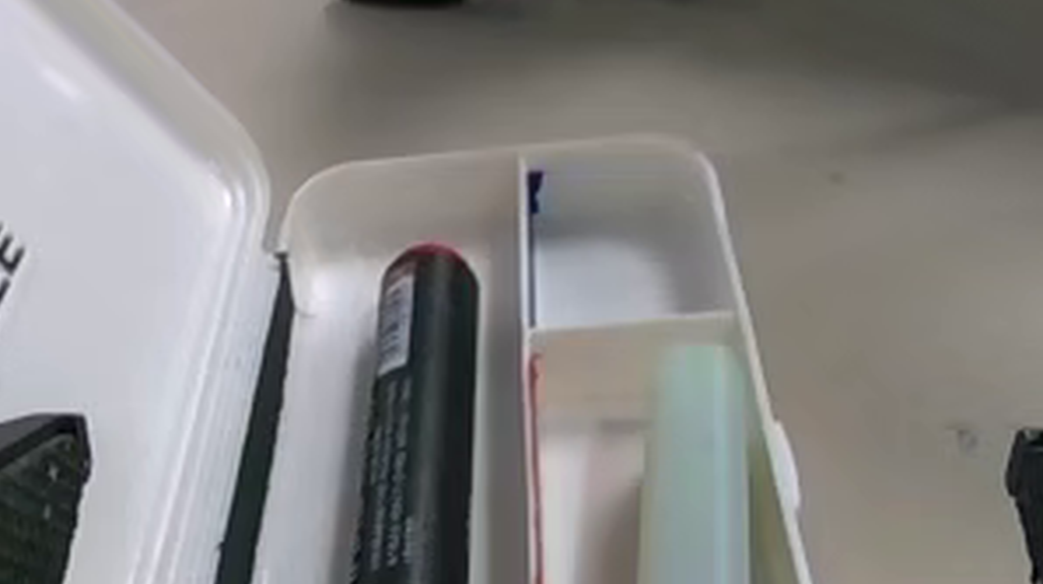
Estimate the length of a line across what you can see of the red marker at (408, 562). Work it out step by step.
Real size ≈ 1.7 cm
Endpoints: (355, 559), (467, 567)
Apparent size = sqrt((467 - 355)^2 + (567 - 559)^2) = 112 px
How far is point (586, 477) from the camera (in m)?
0.237
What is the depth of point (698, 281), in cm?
26.6
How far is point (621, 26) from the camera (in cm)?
34.6
